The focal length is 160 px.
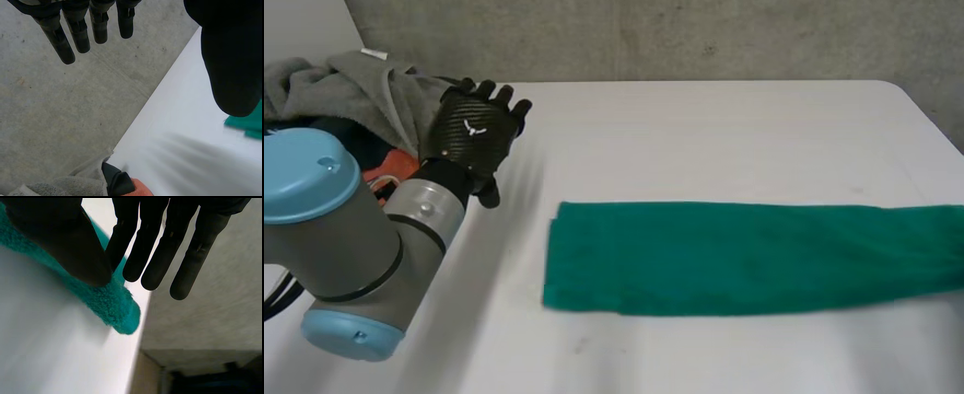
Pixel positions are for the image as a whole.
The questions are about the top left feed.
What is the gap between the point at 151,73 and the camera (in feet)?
2.267

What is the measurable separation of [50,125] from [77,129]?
0.093m

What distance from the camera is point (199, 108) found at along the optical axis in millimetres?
348

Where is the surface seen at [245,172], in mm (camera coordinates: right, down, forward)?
(143, 92, 200)

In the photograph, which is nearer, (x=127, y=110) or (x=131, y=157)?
(x=131, y=157)

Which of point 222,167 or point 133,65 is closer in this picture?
point 222,167

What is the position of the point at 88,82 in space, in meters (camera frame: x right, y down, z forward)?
(-0.164, -0.067, 0.609)

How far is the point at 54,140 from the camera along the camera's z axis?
57.1cm

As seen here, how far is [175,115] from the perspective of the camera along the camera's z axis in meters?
0.411

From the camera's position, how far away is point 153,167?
344 millimetres

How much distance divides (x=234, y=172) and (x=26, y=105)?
0.602 m

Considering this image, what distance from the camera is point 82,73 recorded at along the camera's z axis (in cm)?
60.3

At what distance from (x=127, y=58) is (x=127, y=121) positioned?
0.846ft

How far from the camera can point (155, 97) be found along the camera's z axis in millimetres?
625

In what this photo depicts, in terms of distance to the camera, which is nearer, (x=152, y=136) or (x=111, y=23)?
(x=152, y=136)

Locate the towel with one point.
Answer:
[246, 124]

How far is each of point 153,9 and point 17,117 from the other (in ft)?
2.240

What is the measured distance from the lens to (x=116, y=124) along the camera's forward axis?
2.100 ft
